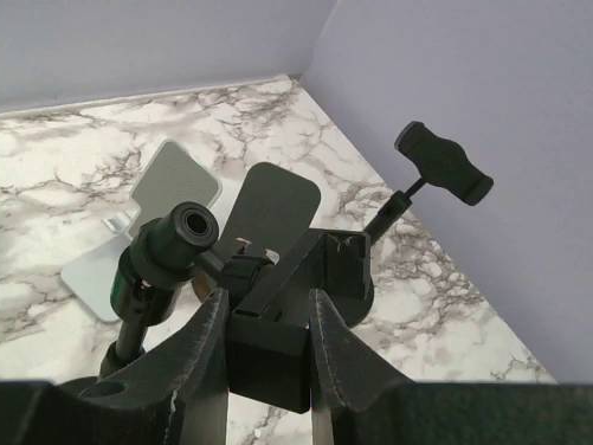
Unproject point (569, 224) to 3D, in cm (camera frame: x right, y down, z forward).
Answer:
(32.4, 0.2, 54.7)

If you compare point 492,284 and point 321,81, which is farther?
point 321,81

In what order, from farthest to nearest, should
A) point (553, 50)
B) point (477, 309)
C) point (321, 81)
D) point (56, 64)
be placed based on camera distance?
1. point (321, 81)
2. point (477, 309)
3. point (553, 50)
4. point (56, 64)

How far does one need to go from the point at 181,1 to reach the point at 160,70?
3.58 inches

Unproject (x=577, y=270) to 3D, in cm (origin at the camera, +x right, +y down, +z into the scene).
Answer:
(33.9, 5.8, 55.5)

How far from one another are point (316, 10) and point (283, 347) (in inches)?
25.58

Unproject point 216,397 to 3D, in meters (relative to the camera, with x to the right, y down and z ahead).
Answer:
(-0.018, 0.038, 0.100)

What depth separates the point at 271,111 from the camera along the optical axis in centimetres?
66.5

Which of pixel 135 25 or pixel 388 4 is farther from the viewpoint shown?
pixel 388 4

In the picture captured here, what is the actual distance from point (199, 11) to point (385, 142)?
31.6 cm

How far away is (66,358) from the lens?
0.357m

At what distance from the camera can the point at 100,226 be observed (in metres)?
0.440

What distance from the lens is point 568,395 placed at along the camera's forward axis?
0.033 meters

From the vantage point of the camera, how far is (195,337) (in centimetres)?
10.0

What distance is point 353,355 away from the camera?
9.0 cm

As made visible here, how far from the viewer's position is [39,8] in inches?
16.60

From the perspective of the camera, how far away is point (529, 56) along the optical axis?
0.530m

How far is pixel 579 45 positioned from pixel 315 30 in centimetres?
35.9

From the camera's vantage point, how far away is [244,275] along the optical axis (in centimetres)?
15.4

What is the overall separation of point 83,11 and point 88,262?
243 millimetres

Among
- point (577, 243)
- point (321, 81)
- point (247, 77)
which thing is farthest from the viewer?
point (321, 81)

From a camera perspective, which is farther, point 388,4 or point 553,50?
point 388,4

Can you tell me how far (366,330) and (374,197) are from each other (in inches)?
8.46
